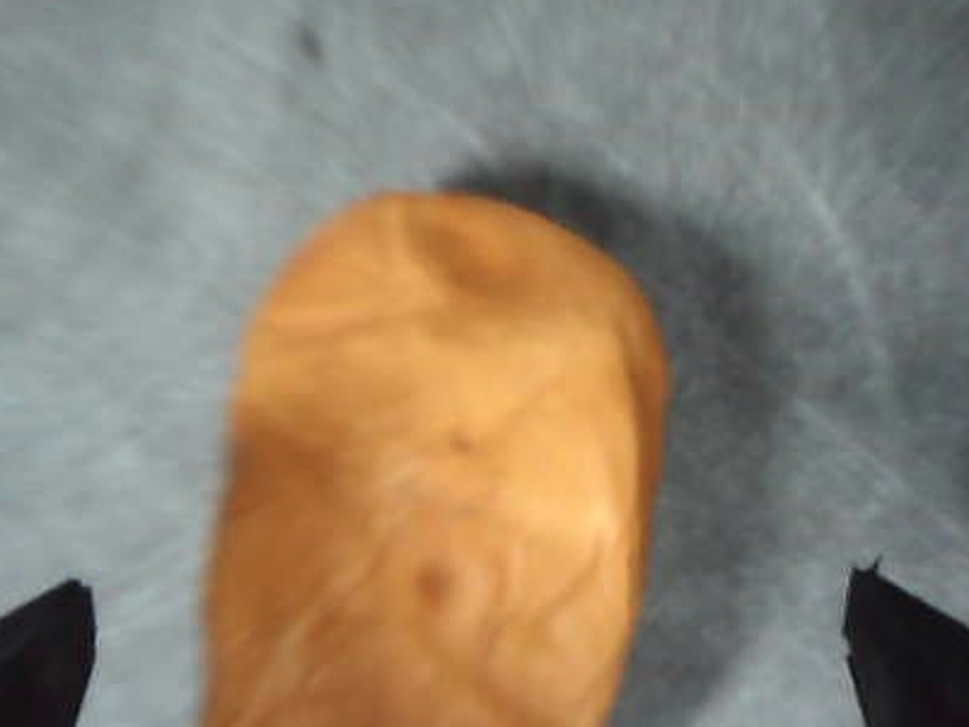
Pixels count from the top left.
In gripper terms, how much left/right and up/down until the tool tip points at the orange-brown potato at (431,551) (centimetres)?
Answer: 0.5 cm to the left; 0.7 cm up
